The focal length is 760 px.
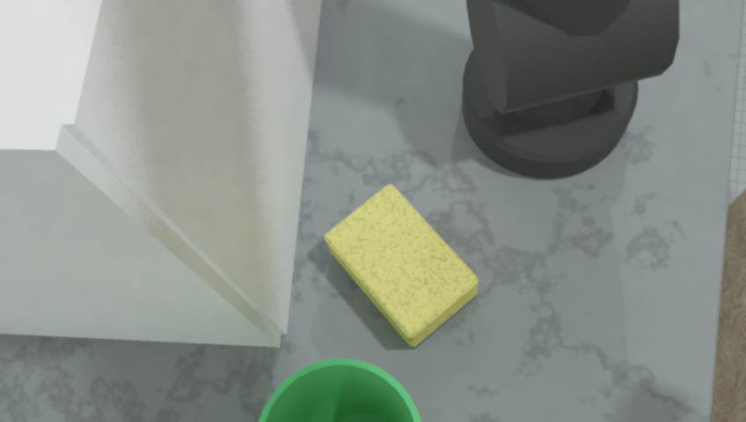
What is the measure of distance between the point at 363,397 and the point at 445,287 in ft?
0.268

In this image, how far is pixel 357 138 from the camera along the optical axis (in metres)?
0.540

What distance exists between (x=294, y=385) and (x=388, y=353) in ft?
0.395

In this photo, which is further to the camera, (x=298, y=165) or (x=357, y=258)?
(x=298, y=165)

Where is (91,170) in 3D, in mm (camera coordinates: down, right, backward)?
(-12, -87, -233)

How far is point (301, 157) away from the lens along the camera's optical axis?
0.526 m

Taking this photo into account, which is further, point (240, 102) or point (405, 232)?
point (405, 232)

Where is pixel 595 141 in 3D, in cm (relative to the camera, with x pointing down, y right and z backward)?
(-4.4, 14.2, -48.5)

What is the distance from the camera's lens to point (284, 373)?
19.14 inches

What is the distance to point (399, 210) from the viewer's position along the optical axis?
0.475 metres

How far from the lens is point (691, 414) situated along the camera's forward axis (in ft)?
1.491

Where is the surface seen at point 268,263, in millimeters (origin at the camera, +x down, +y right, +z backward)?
(31, -61, -443)

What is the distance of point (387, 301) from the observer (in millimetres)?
455

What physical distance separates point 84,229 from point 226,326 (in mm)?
172

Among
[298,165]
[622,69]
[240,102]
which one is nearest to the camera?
[240,102]

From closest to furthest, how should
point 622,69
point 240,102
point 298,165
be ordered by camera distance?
point 240,102 → point 622,69 → point 298,165

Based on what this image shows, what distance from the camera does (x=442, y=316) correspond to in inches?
18.16

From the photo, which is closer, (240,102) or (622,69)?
(240,102)

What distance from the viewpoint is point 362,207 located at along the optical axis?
478 millimetres

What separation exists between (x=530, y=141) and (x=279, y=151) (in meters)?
0.161

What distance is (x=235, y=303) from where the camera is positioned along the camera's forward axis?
0.390m

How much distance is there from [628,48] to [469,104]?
0.124 m

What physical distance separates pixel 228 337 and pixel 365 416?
0.098 meters
